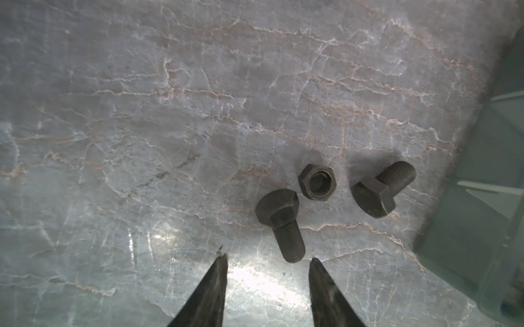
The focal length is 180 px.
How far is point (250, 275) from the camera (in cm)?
12.3
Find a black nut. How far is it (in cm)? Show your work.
Position in the image: (317, 182)
Edges: (298, 179), (335, 186)
Size in pixels = √((335 - 298)² + (186 - 179)²) = 38 px
Real size ≈ 2.4 cm
Distance = focal length · real size / size in pixels = 180 · 2.4 / 38 = 11.4 cm
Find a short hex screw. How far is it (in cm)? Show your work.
Position in the image: (374, 192)
Edges: (360, 207), (413, 167)
Size in pixels = √((413 - 360)² + (207 - 167)²) = 66 px
Real size ≈ 4.3 cm
Distance = focal length · real size / size in pixels = 180 · 4.3 / 66 = 11.7 cm
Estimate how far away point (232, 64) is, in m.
0.112
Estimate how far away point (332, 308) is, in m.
0.062
